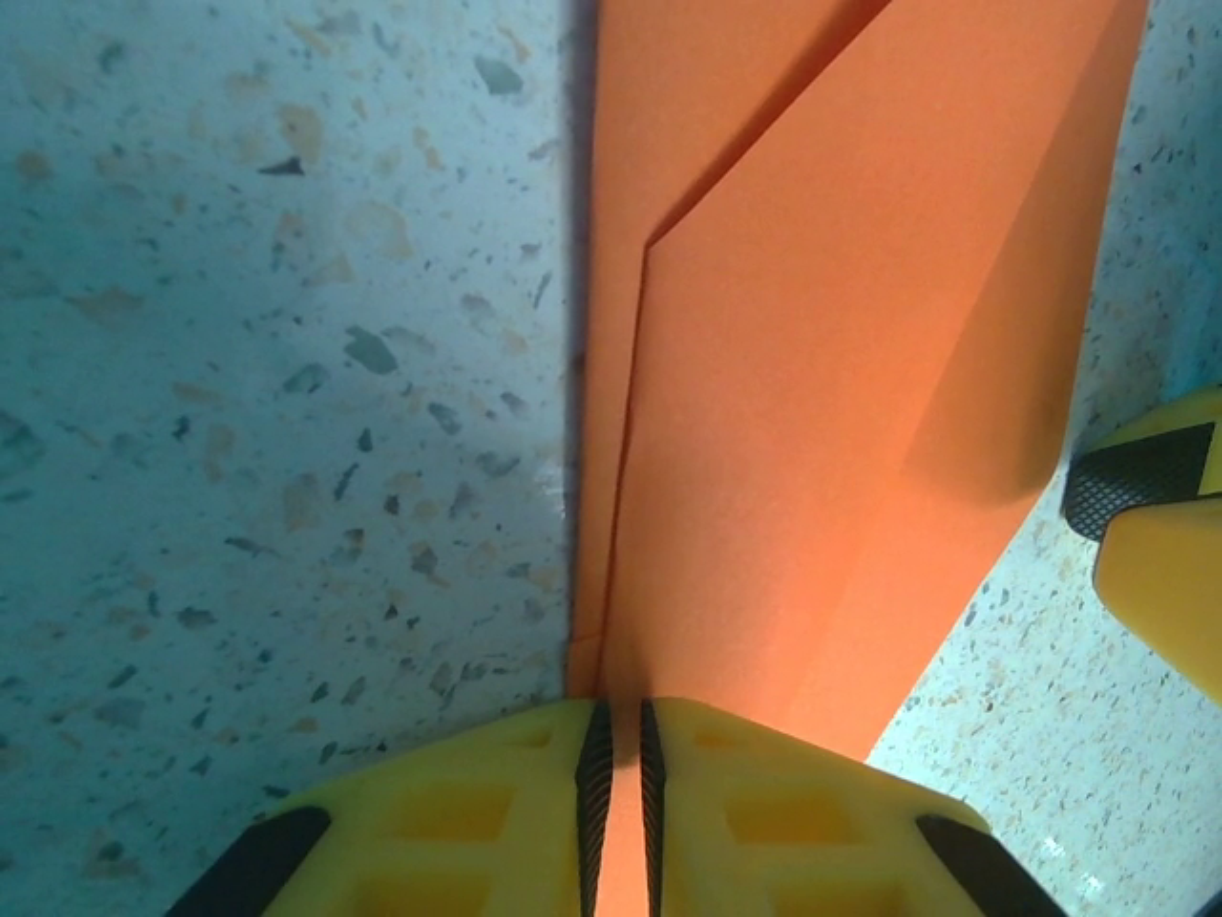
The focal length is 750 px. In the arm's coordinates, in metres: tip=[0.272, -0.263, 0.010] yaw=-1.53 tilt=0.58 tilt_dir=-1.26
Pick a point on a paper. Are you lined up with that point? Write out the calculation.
Paper: at (841, 381)
Spot straight below the gripper: (621, 730)
Error right in the picture ≈ 0.033 m
Error up in the picture ≈ 0.041 m
Picture right, in the arm's axes = (cos(yaw), sin(yaw)) = (cos(-1.53), sin(-1.53)) = (0.041, -0.999)
Picture up, in the arm's axes = (-sin(yaw), cos(yaw)) = (0.999, 0.041)
Move = error right × picture right + error up × picture up = 0.033 × (0.041, -0.999) + 0.041 × (0.999, 0.041) = (0.042, -0.031) m
Goal = tip + move = (0.272, -0.263) + (0.042, -0.031) = (0.314, -0.294) m
Length of the move = √(0.042² + (-0.031)²) = 0.052 m
Lined up (within 0.02 m)? 0.052 ≥ 0.02, so no
